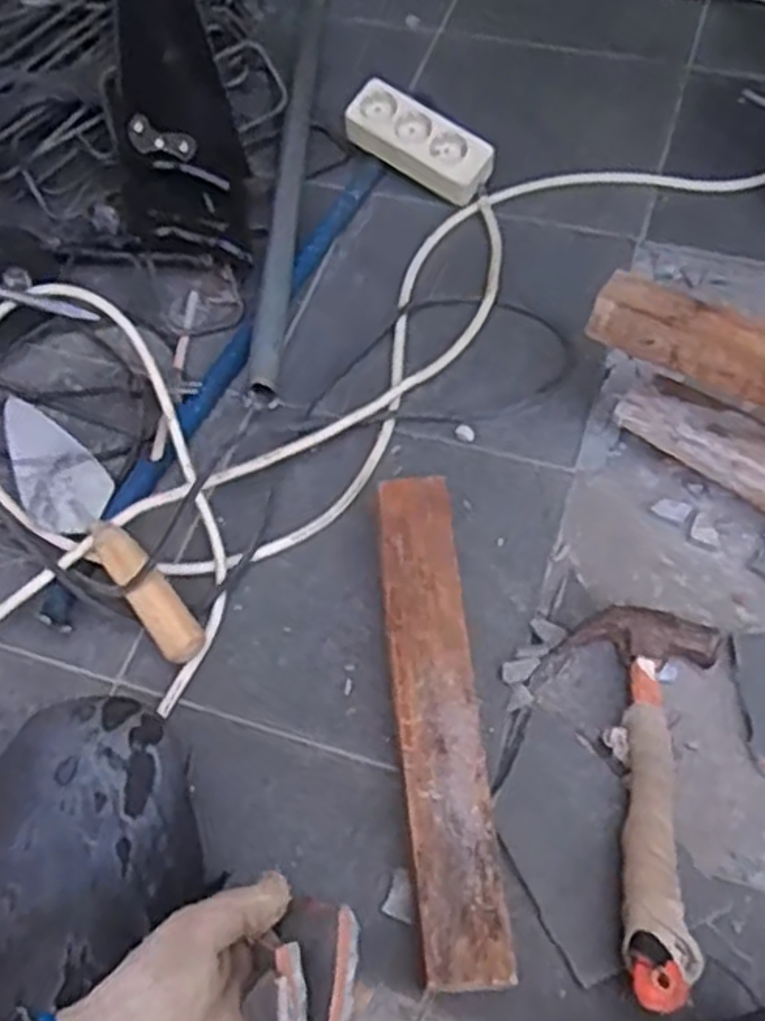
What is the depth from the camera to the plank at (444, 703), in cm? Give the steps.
Edge pixels: (399, 479), (473, 990)
Actual size across the line of sight ≈ 38.4 cm
Size in the image = √((473 - 399)² + (990 - 479)²) = 516 px
Focal length ≈ 950 px
Distance from the camera = focal length · actual size / size in the image = 950 · 38.4 / 516 = 70.7 cm
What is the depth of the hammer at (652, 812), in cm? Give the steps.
Edge pixels: (662, 611), (642, 1008)
Actual size across the line of sight ≈ 28.1 cm
Size in the image = √((662 - 642)² + (1008 - 611)²) = 398 px
Distance from the camera = focal length · actual size / size in the image = 950 · 28.1 / 398 = 67.1 cm
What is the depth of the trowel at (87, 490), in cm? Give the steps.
Edge pixels: (11, 396), (174, 664)
Actual size across the line of sight ≈ 26.0 cm
Size in the image = √((174 - 11)² + (664 - 396)²) = 314 px
Distance from the camera = focal length · actual size / size in the image = 950 · 26.0 / 314 = 78.7 cm
